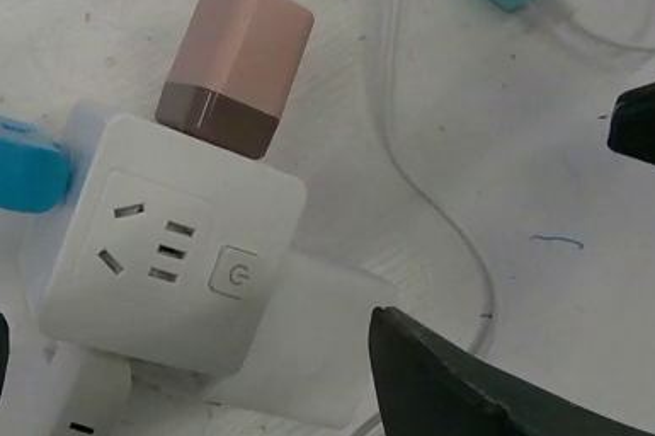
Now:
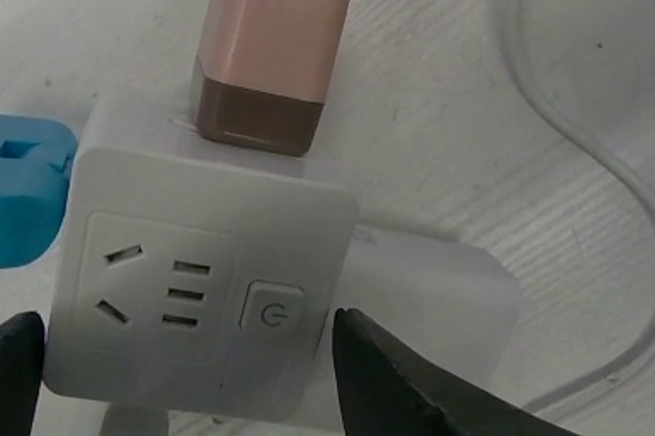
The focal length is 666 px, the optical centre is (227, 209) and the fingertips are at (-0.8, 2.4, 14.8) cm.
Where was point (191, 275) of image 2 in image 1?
[178, 235]
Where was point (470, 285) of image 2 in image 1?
[369, 286]
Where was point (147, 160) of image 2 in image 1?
[162, 133]
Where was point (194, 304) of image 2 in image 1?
[177, 261]
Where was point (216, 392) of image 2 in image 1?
[182, 343]
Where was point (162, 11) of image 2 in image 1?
[113, 54]
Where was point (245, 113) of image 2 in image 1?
[226, 117]
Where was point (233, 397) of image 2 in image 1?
[194, 349]
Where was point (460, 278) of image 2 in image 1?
[362, 279]
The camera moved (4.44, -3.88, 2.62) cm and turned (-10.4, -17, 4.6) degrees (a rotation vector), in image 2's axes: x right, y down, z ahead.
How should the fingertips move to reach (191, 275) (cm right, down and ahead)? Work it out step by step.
In image 1: (178, 235)
Lens distortion: small
Corrected for the turn = (178, 235) rotated by (10.4, 17, -4.6) degrees = (376, 108)
Shift in x = 376 − 191 = 185 px
Pixels from centre = 376 − 227 = 149 px
Depth = (focal length × move right − pixels from centre × move ahead) / shift = (666 × 4.44 − 149 × 2.62) / 185 = (2957.04 − 390.38) / 185 = 2566.66 / 185 = 13.9 cm
Right of the camera = (x − centre x) × depth / focal length = (191 − 227) × 13.9 / 666 = -0.8 cm
Down from the camera = (y − centre y) × depth / focal length = (275 − 209) × 13.9 / 666 = 1.4 cm
From the fingertips = (right, down, depth) − fingertips = (-0.8, 1.4, 13.9) − (-0.8, 2.4, 14.8) = (0.0, -1.0, -0.9) cm
Would closing now pinch that exact spot? maybe
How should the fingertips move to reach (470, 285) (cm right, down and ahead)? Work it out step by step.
In image 1: (369, 286)
Lens distortion: small
Corrected for the turn = (369, 286) rotated by (10.4, 17, -4.6) degrees = (598, 144)
Shift in y = 144 − 285 = -141 px
Pixels from centre = 144 − 209 = -65 px
Depth = (focal length × move down − pixels from centre × move ahead) / shift = (666 × (-3.88) − (-65) × 2.62) / (-141) = (-2584.08 − (-170.3)) / (-141) = -2413.78 / (-141) = 17.1 cm
Right of the camera = (x − centre x) × depth / focal length = (470 − 227) × 17.1 / 666 = 6.2 cm
Down from the camera = (y − centre y) × depth / focal length = (285 − 209) × 17.1 / 666 = 2.0 cm
From the fingertips = (right, down, depth) − fingertips = (6.2, 2.0, 17.1) − (-0.8, 2.4, 14.8) = (7.0, -0.4, 2.3) cm
Would closing now pinch that exact spot? no
